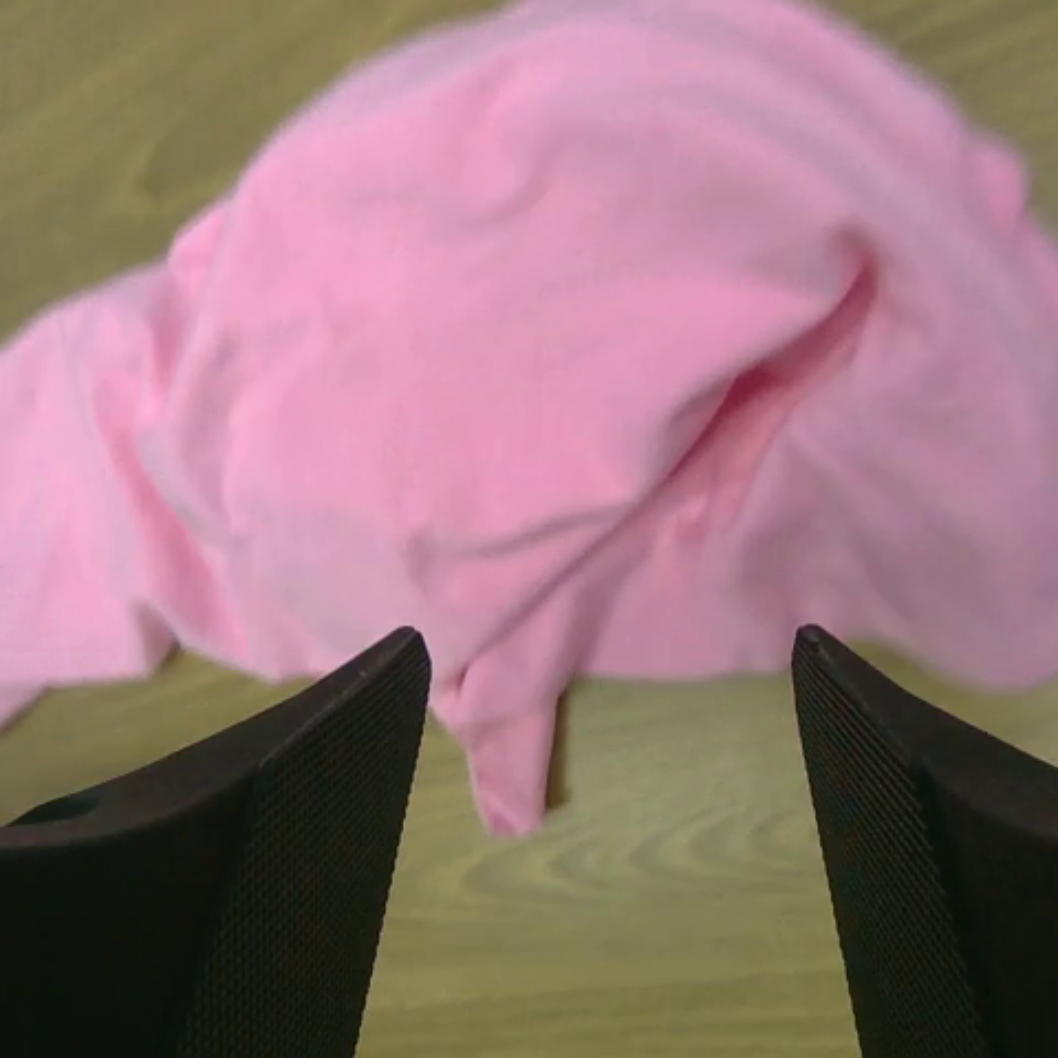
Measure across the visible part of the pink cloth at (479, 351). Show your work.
Physical size ≈ 18.3 cm
Edges: (393, 53), (574, 676)
Size in the image = √((574 - 393)² + (676 - 53)²) = 649 px
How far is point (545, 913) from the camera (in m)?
0.295
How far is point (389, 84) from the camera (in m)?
0.222
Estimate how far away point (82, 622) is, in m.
0.327
